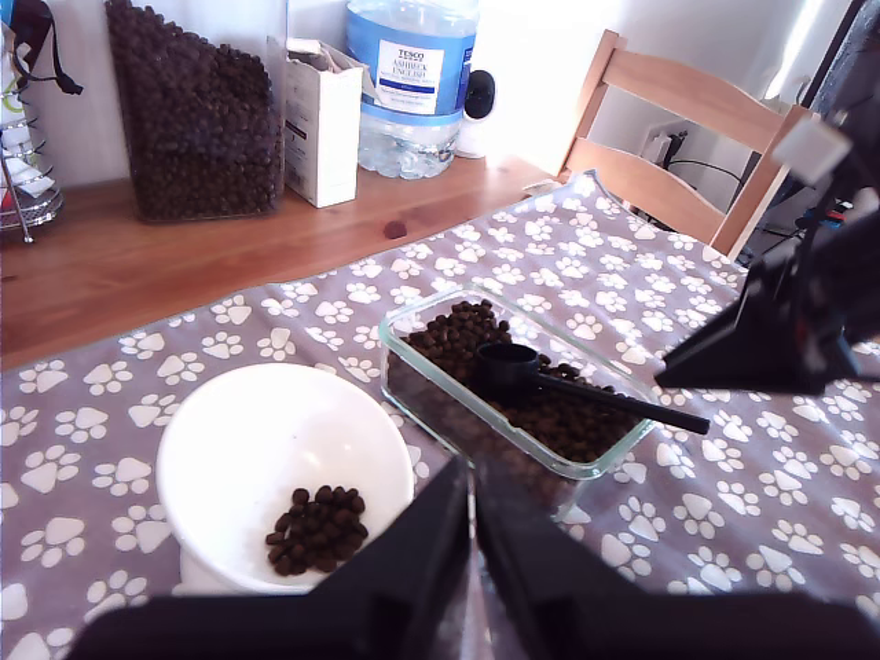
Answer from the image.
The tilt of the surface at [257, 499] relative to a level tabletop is 30°.
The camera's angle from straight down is 53°.
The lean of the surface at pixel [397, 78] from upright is 0°.
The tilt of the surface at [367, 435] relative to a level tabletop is 46°.
